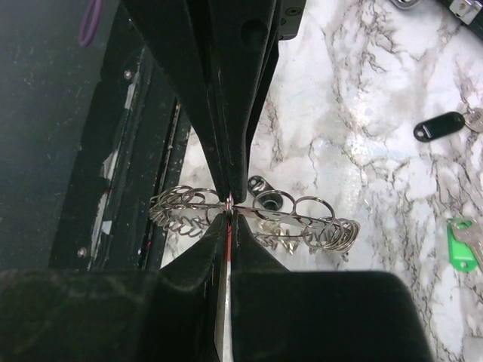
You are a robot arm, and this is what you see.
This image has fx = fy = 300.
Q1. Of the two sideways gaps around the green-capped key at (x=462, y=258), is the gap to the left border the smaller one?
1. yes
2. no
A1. 2

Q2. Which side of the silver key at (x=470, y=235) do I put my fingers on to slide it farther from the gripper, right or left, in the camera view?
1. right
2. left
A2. 2

